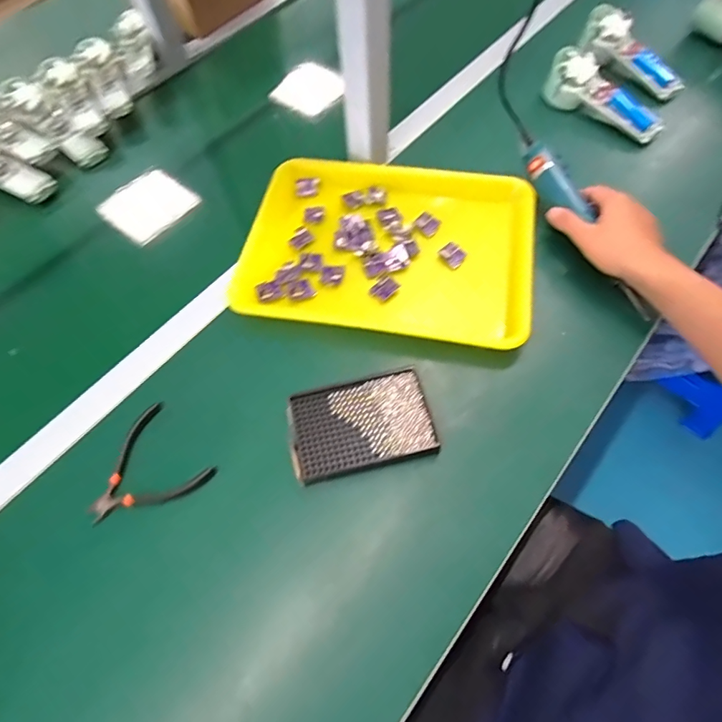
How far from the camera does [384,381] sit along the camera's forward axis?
0.459m

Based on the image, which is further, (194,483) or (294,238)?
(294,238)

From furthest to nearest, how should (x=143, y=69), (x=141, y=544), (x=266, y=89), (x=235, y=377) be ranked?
1. (x=266, y=89)
2. (x=143, y=69)
3. (x=235, y=377)
4. (x=141, y=544)

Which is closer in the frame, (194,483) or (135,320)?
(194,483)

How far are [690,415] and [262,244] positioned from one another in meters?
1.157

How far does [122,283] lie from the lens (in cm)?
107.7

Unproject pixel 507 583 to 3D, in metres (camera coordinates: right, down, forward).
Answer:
(0.157, 0.239, 0.482)

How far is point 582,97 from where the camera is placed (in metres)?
0.626

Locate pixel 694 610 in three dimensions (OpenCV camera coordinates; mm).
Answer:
(249, 186, 336)

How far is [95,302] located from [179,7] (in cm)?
65.1

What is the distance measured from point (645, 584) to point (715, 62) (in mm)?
816

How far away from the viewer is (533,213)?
0.529 m

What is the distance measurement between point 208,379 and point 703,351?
522 millimetres

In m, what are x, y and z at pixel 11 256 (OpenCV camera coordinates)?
(-0.596, -0.179, 0.768)

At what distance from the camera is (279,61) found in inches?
36.26

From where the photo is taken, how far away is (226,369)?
54.0 cm

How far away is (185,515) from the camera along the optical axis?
19.18 inches

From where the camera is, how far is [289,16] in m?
0.943

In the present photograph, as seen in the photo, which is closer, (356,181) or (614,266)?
(614,266)

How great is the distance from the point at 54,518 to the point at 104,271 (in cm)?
75.8

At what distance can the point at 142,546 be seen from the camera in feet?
1.552

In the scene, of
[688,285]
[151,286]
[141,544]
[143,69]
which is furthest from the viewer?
[151,286]

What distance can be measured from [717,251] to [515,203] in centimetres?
49.6
